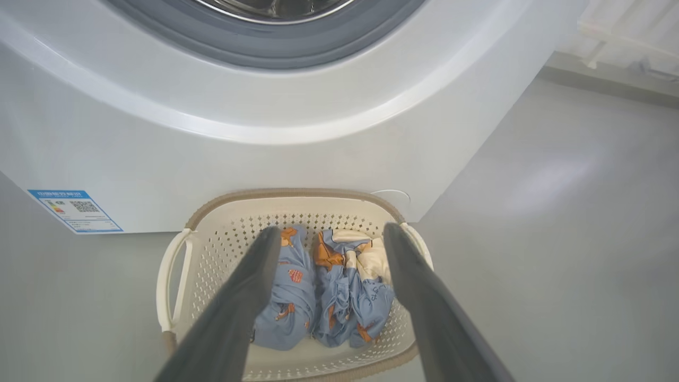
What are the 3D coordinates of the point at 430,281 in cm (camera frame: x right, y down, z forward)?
(2.6, 2.7, 7.2)

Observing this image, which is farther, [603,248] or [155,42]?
[603,248]

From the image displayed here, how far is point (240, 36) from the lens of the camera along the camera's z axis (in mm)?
224

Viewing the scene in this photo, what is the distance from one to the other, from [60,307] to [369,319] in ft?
1.319

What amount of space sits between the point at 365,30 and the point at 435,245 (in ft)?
1.307

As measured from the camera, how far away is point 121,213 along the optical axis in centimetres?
33.1

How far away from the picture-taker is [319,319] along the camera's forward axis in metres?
0.332

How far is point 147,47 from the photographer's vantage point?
0.201 meters

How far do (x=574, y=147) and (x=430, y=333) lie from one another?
107.2cm

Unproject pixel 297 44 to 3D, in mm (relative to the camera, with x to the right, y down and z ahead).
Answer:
(-36, -126, 231)

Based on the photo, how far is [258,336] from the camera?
0.307 meters

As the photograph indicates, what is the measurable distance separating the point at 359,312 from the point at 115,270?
34.8cm

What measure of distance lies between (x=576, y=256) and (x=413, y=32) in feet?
2.015

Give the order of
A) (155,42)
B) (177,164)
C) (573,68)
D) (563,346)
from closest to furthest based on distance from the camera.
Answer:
1. (155,42)
2. (177,164)
3. (563,346)
4. (573,68)

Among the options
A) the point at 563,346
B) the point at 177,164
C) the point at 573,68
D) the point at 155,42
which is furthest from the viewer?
the point at 573,68

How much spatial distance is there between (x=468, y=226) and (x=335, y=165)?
362mm

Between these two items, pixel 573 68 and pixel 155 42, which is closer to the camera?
pixel 155 42

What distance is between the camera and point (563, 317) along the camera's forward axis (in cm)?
44.3

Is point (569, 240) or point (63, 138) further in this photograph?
point (569, 240)

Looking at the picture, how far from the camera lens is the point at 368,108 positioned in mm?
282

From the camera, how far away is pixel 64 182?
0.272 m

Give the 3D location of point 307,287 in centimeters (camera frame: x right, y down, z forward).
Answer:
(-3.8, 12.6, 31.7)

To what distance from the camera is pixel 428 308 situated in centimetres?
6.7
